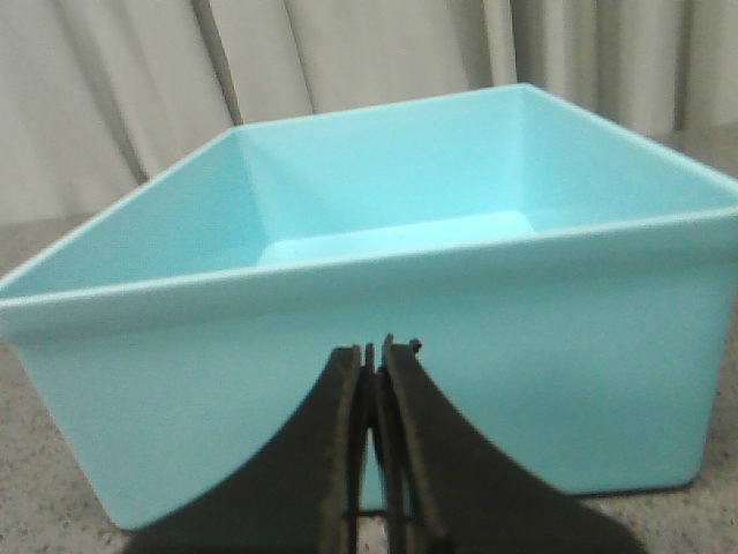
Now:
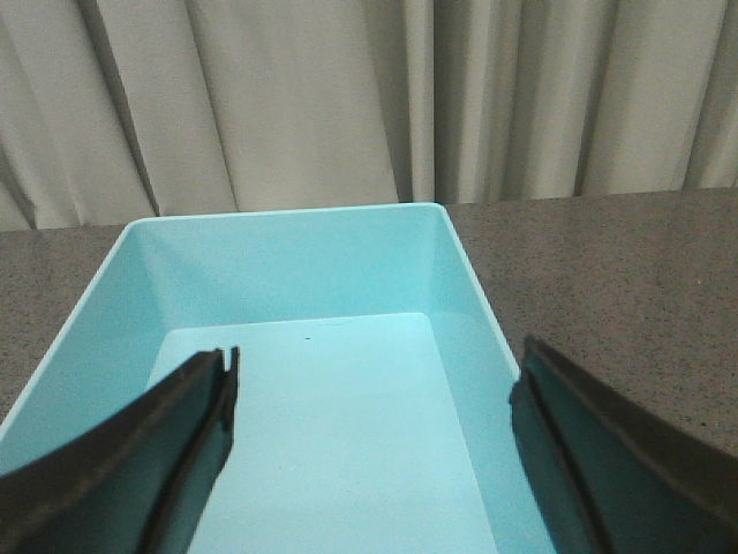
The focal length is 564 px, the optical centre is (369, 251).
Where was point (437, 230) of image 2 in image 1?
[526, 110]
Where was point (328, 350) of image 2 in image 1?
[422, 242]
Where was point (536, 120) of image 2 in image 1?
[624, 55]
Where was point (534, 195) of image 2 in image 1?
hidden
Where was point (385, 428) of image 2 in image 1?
hidden
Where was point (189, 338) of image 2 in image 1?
[288, 247]
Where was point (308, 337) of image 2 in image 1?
[402, 237]
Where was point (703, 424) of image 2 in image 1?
out of view
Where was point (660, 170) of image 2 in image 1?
out of view
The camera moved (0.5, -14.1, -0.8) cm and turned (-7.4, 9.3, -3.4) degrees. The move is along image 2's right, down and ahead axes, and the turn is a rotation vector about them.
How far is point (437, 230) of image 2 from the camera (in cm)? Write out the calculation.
Match in image 1: (526, 110)
Lens distortion: small
Without the rotation = (526, 110) rotated by (7.4, -9.3, 3.4) degrees = (445, 43)
Disparity in y = 43 - 230 = -187 px
Pixels from centre = 43 - 251 = -208 px
Depth = (focal length × move down - pixels from centre × move ahead) / disparity = (564 × (-14.1) - (-208) × (-0.8)) / (-187) = (-7952.4 - 166.4) / (-187) = -8118.8 / (-187) = 43.4 cm
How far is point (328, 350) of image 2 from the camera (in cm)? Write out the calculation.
Match in image 1: (422, 242)
Lens distortion: small
Without the rotation = (422, 242) rotated by (7.4, -9.3, 3.4) degrees = (333, 169)
Disparity in y = 169 - 350 = -181 px
Pixels from centre = 169 - 251 = -82 px
Depth = (focal length × move down - pixels from centre × move ahead) / disparity = (564 × (-14.1) - (-82) × (-0.8)) / (-181) = (-7952.4 - 65.6) / (-181) = -8018 / (-181) = 44.3 cm
